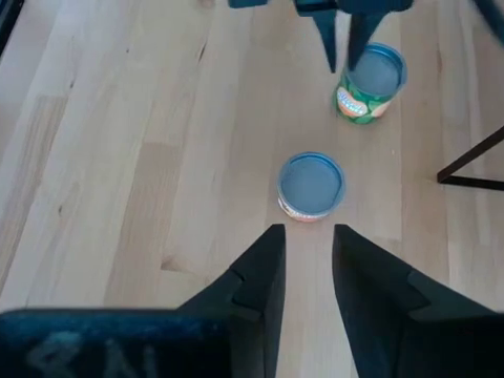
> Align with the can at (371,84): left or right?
right
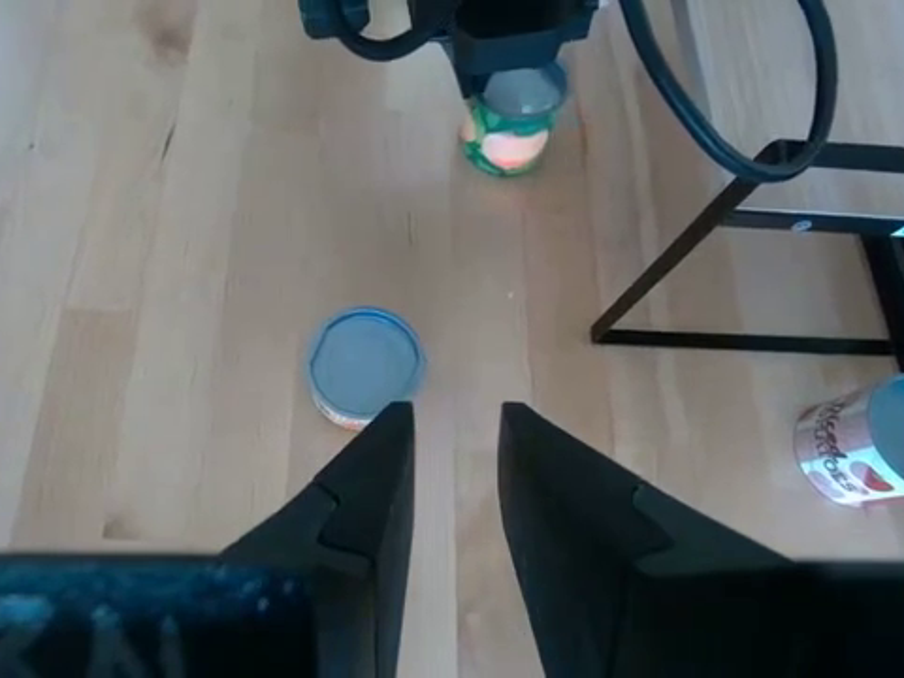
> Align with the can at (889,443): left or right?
right
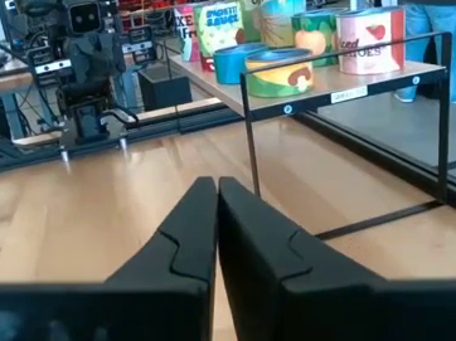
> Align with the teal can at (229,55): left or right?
right
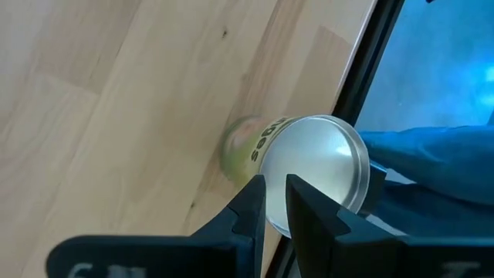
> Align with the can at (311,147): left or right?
right
